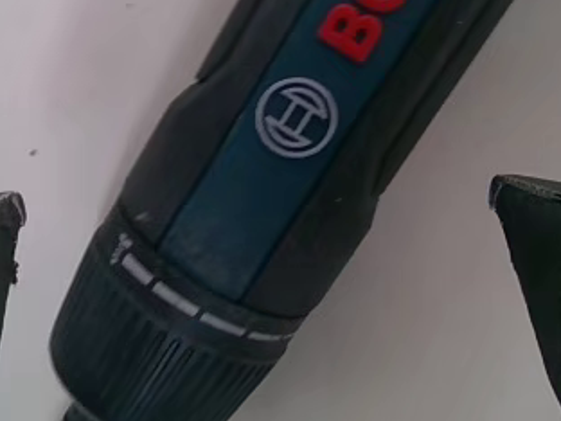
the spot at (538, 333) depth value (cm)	9.8
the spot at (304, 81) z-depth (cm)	10.6
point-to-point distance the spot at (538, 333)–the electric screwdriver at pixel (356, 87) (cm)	4.2
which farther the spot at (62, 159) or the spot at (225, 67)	spot at (62, 159)
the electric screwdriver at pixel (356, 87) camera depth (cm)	10.5
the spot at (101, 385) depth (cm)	10.9
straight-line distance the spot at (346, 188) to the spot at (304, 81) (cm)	1.8
